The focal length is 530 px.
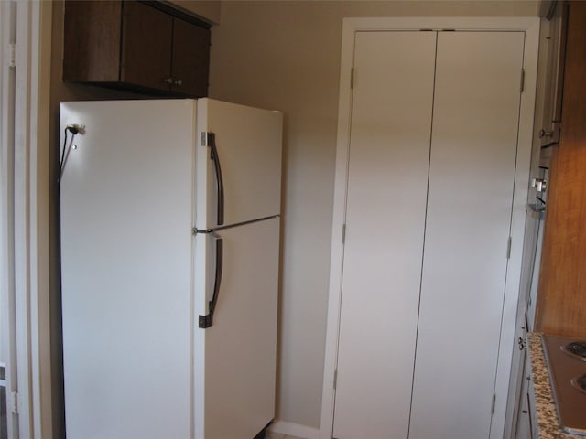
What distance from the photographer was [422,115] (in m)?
2.57

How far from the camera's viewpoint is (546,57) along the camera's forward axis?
7.59 ft

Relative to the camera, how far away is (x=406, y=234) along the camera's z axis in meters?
2.63

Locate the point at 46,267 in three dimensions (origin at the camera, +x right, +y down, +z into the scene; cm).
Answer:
(-104, 20, 222)

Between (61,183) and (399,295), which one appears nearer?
(61,183)

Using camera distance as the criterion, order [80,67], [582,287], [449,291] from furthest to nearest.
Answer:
1. [449,291]
2. [80,67]
3. [582,287]

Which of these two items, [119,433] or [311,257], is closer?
[119,433]

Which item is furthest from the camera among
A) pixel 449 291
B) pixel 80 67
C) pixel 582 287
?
pixel 449 291

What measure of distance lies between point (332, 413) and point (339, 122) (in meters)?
1.54

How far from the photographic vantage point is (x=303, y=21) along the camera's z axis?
269 cm

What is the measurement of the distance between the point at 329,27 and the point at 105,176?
133 cm

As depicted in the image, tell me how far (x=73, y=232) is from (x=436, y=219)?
167 centimetres

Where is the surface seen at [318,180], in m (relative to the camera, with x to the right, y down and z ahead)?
(0.13, -0.20, 2.74)

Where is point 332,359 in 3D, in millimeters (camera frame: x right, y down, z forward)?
(211, 744, 2787)

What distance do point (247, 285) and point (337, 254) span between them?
0.56 m

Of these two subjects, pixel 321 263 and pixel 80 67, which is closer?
pixel 80 67

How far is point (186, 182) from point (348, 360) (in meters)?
1.36

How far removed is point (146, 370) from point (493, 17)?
220cm

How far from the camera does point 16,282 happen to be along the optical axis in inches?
86.4

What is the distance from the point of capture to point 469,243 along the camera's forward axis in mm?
2555

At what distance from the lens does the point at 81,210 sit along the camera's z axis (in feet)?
7.16

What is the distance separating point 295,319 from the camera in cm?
284

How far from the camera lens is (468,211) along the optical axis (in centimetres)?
255
